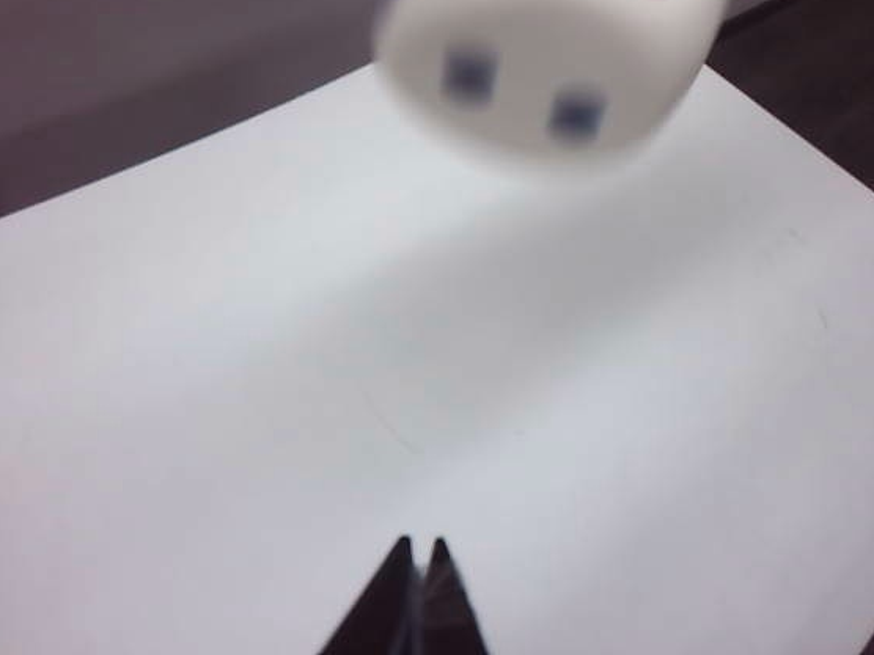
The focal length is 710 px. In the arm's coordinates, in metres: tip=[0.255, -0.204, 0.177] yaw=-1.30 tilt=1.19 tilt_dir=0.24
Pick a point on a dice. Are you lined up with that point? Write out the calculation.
Dice: pixel (546, 30)
Where the gripper would land if lowered straight down: below the image
Offset right in the image ≈ 0.019 m
Offset up in the image ≈ 0.117 m
Image right, in the arm's axes = (cos(yaw), sin(yaw)) = (cos(-1.30), sin(-1.30)) = (0.267, -0.964)
Image up, in the arm's axes = (-sin(yaw), cos(yaw)) = (0.964, 0.267)
Move = offset right × image right + offset up × image up = 0.019 × (0.267, -0.964) + 0.117 × (0.964, 0.267) = (0.118, 0.013) m
Goal = tip + move = (0.255, -0.204) + (0.118, 0.013) = (0.373, -0.191) m
Distance to move = √(0.118² + 0.013²) = 0.119 m
Lined up (within 0.02 m)? 0.119 ≥ 0.02, so no
